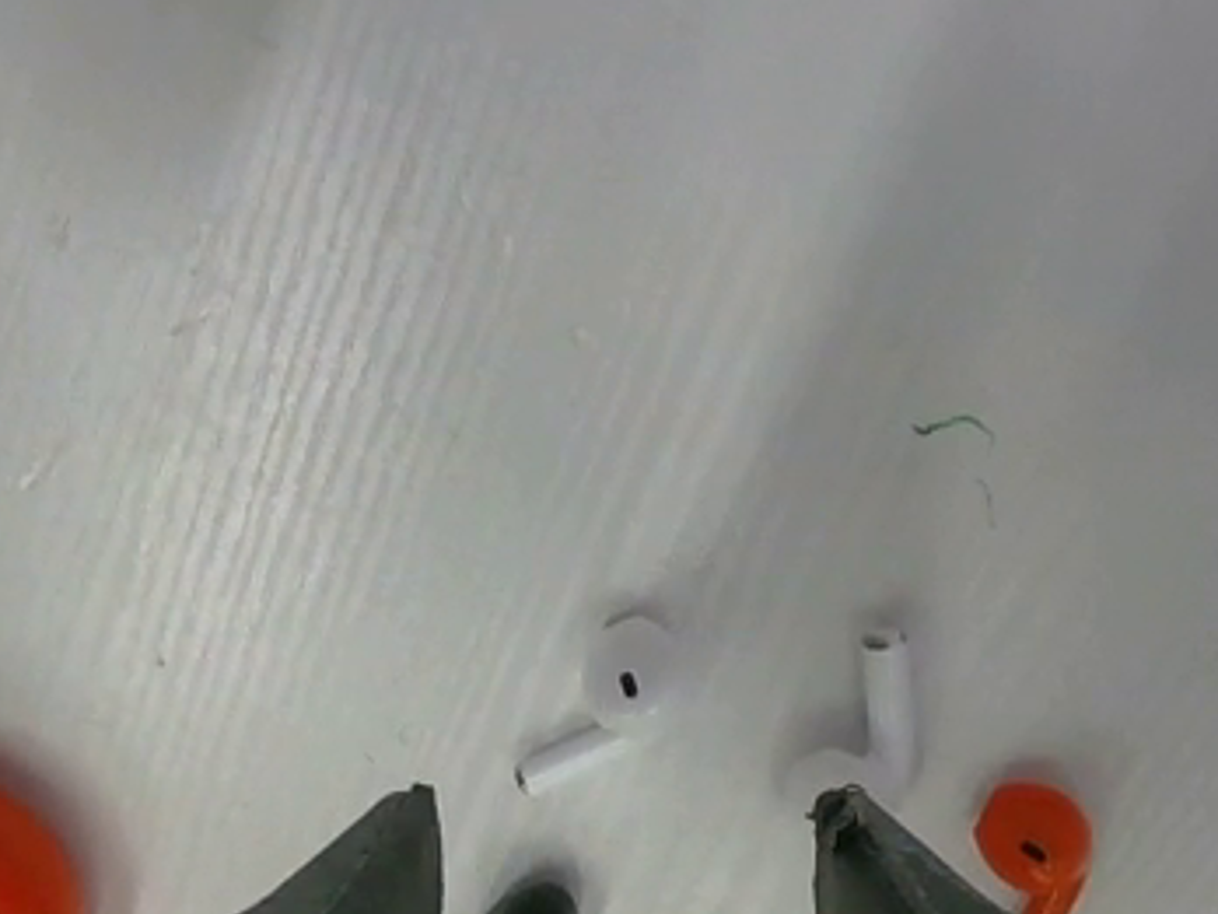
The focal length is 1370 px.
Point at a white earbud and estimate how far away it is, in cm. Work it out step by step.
Location: (631, 667)
Opposite edges: (565, 782), (660, 627)
Span in pixels = √((660 − 565)² + (782 − 627)²) = 182 px
Actual span ≈ 2.8 cm
Distance from the camera = focal length × actual span / span in pixels = 1370 × 2.8 / 182 = 21.1 cm
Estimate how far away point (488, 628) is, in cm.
19.9
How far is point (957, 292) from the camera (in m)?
0.18
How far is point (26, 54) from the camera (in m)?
0.18
